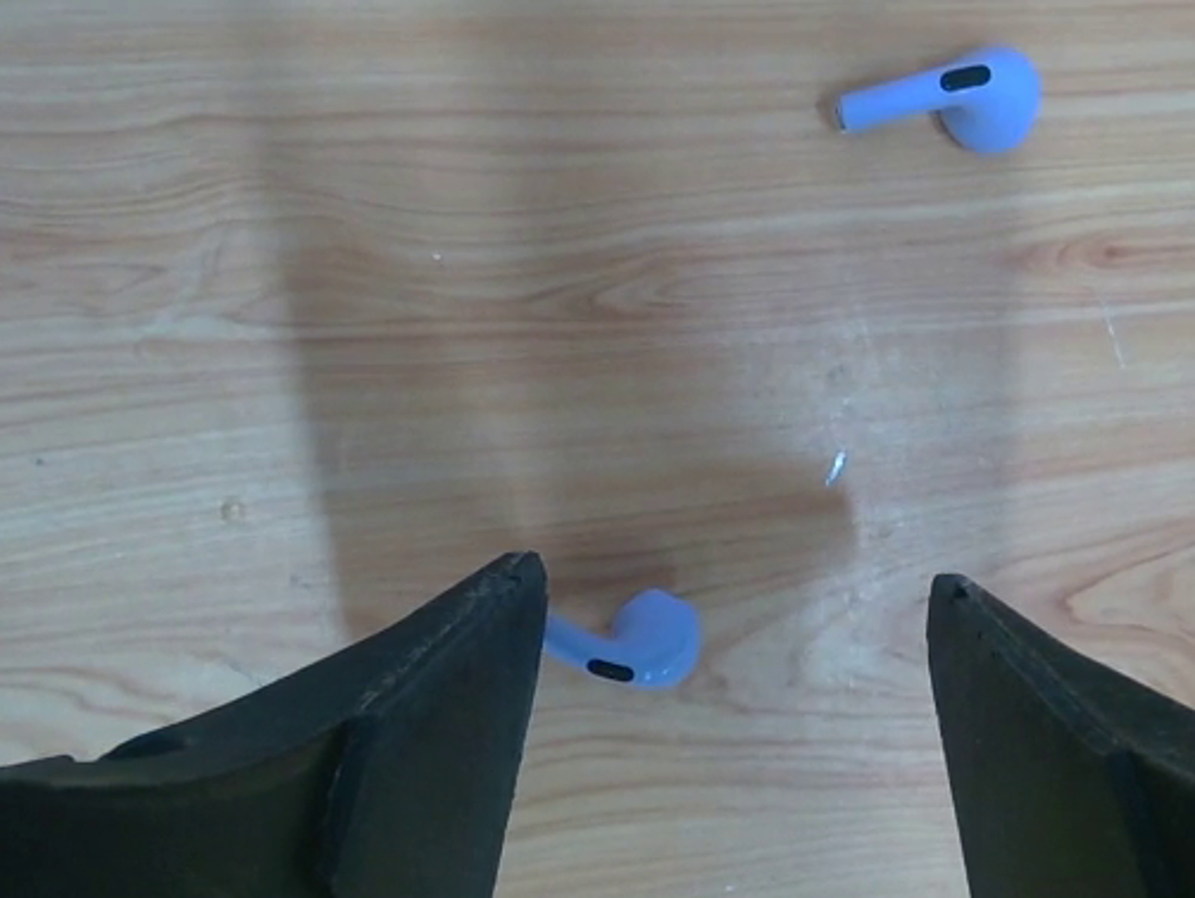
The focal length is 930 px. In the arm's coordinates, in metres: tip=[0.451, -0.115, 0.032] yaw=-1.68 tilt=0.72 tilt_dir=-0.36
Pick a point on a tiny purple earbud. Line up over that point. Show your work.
Tiny purple earbud: at (986, 94)
Going straight down, the gripper lands at: (710, 553)
Error right in the image ≈ 0.039 m
Error up in the image ≈ 0.077 m
Image right, in the arm's axes = (cos(yaw), sin(yaw)) = (cos(-1.68), sin(-1.68)) = (-0.109, -0.994)
Image up, in the arm's axes = (-sin(yaw), cos(yaw)) = (0.994, -0.109)
Move = error right × image right + error up × image up = 0.039 × (-0.109, -0.994) + 0.077 × (0.994, -0.109) = (0.072, -0.047) m
Target = tip + move = (0.451, -0.115) + (0.072, -0.047) = (0.523, -0.162) m
Length of the move = √(0.072² + (-0.047)²) = 0.086 m
Lined up before moving (within 0.02 m)? 0.086 ≥ 0.02, so no
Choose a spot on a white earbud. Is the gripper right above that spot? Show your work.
White earbud: at (653, 646)
Going straight down, the gripper lands at: (710, 553)
Error right in the image ≈ -0.011 m
Error up in the image ≈ -0.014 m
Image right, in the arm's axes = (cos(yaw), sin(yaw)) = (cos(-1.68), sin(-1.68)) = (-0.109, -0.994)
Image up, in the arm's axes = (-sin(yaw), cos(yaw)) = (0.994, -0.109)
Move = error right × image right + error up × image up = -0.011 × (-0.109, -0.994) + (-0.014) × (0.994, -0.109) = (-0.013, 0.012) m
Target = tip + move = (0.451, -0.115) + (-0.013, 0.012) = (0.438, -0.103) m
Length of the move = √((-0.013)² + 0.012²) = 0.018 m
Lined up (within 0.02 m)? 0.018 < 0.02, so yes
